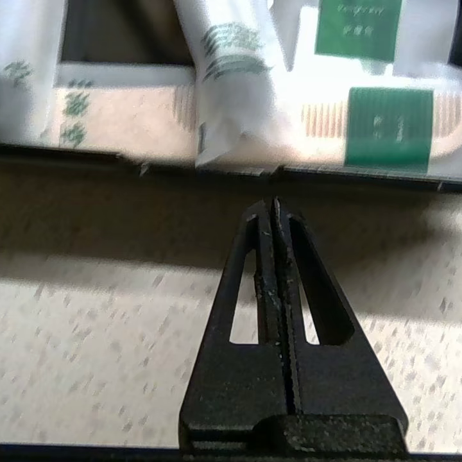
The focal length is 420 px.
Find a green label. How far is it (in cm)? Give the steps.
Location: (389, 129)
Endpoints: (347, 125), (432, 131)
Apparent span = sqrt((432 - 347)**2 + (131 - 125)**2) = 85 px
Real span ~ 2.9 cm
Distance = focal length * real span / apparent span = 420 * 2.9 / 85 = 14.3 cm
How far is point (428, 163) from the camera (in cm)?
14.1
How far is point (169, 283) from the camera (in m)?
0.170
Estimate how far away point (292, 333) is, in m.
0.085
